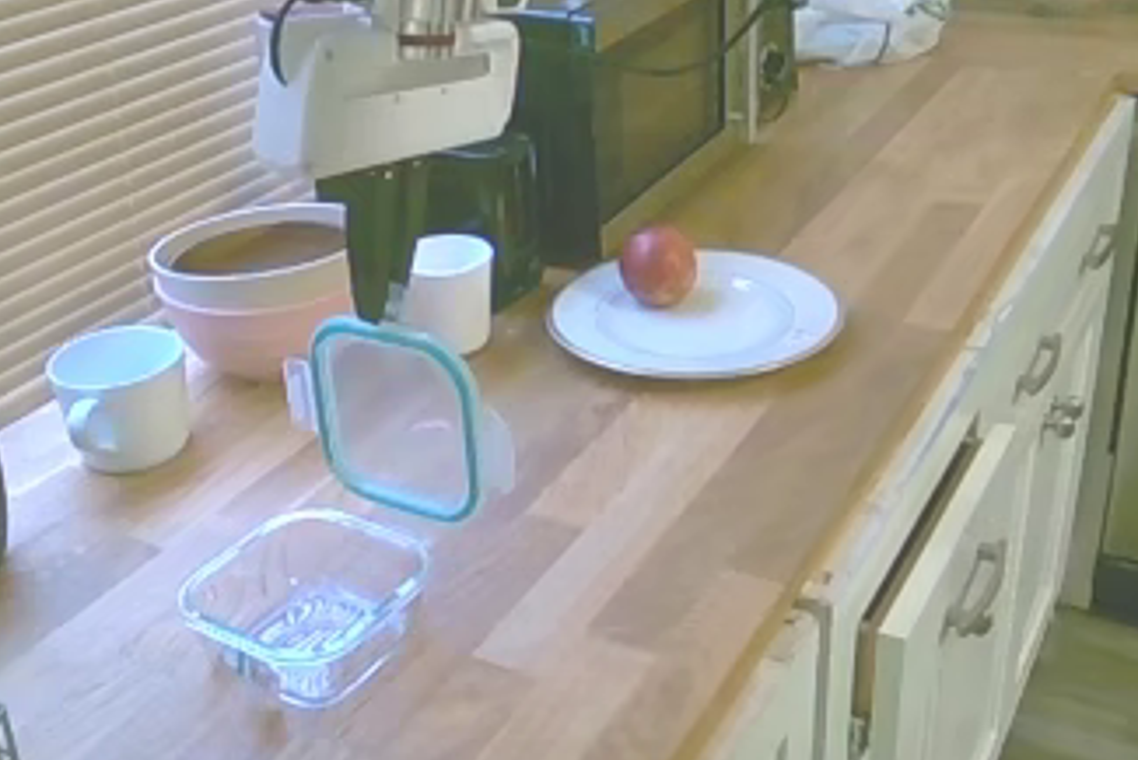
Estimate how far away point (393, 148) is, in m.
0.76
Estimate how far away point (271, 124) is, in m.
0.70
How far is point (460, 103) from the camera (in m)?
0.80
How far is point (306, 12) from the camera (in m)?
0.69
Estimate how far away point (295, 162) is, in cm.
69.8
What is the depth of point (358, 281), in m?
0.81
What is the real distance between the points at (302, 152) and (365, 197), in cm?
8.8
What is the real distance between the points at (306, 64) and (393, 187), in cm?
11.6
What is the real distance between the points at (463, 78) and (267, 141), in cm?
14.6
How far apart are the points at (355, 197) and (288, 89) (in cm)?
10.7
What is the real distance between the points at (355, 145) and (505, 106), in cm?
14.4
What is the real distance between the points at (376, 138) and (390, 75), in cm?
3.5
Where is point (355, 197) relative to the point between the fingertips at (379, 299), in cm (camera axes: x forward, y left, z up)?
-3.6, 1.0, 5.6
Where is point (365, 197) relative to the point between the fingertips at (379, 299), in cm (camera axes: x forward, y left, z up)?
-4.1, 0.4, 5.6
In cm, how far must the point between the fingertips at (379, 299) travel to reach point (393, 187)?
7.4
